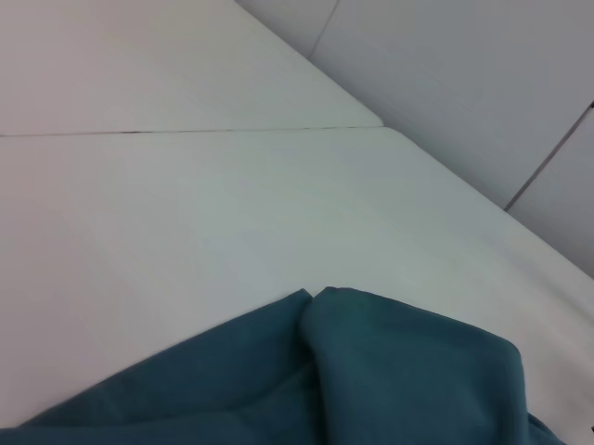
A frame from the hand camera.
depth excess of the spot at (x=259, y=418) over the spot at (x=42, y=431) - 59mm
the spot at (x=269, y=162) observed depth - 520mm
depth of the spot at (x=119, y=181) - 383mm
spatial distance the spot at (x=151, y=66) to the spot at (x=580, y=35) - 508mm
camera range to the spot at (x=151, y=66) - 567mm
